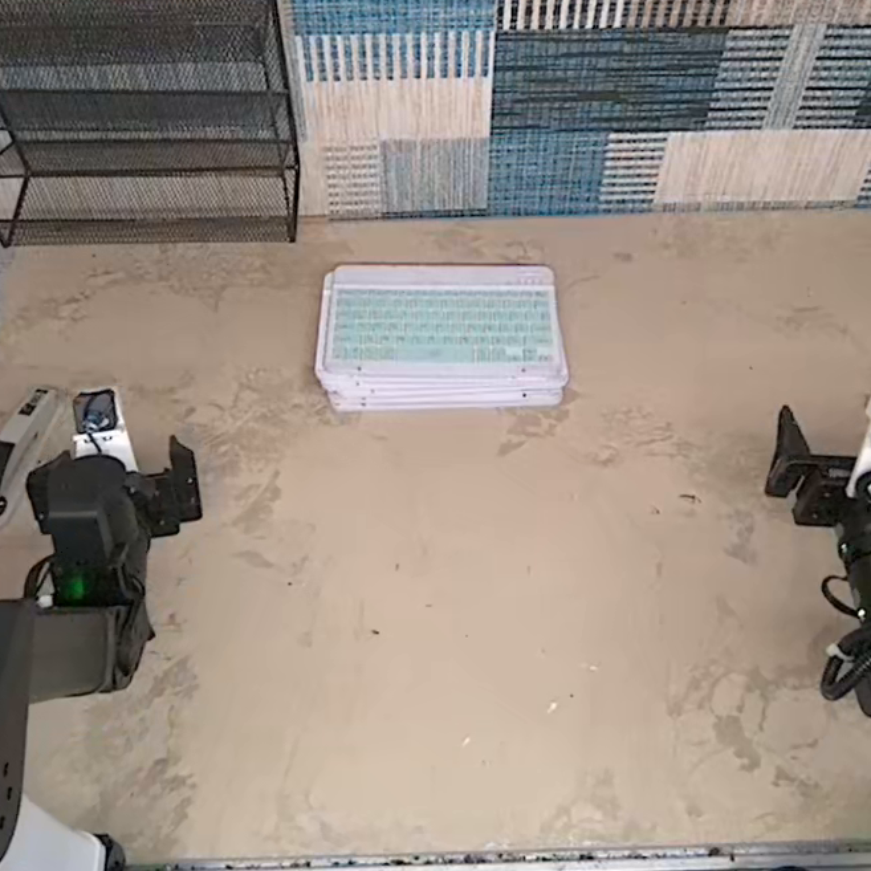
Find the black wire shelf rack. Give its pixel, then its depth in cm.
(86, 92), 112.0 cm
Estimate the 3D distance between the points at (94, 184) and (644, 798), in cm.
89.1
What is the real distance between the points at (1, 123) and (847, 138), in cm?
97.4
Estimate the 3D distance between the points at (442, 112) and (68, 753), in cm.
75.2
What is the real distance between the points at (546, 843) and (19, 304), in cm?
80.2
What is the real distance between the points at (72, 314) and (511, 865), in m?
0.732
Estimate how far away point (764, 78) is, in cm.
113.1
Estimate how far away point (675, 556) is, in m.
0.960
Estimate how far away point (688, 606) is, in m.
0.928
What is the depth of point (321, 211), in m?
1.261
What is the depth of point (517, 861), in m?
0.818
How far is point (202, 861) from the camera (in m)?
0.814
